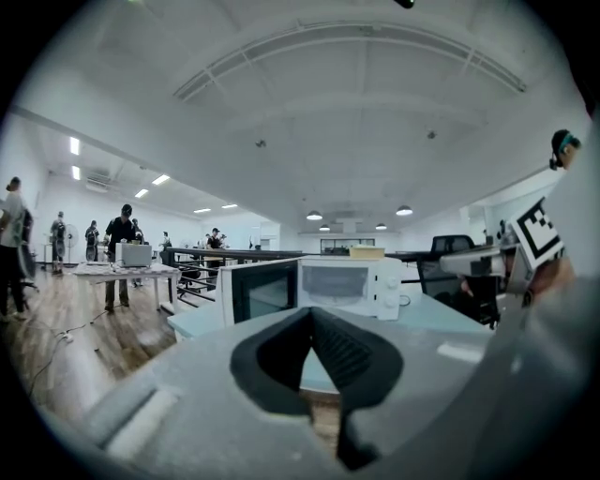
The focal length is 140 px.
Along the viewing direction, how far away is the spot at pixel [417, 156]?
Maybe 2.87 m.
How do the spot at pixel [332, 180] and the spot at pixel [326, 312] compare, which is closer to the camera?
The spot at pixel [326, 312] is closest.
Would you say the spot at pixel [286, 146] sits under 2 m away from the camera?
No
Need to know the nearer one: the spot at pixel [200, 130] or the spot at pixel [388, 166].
The spot at pixel [200, 130] is closer to the camera.
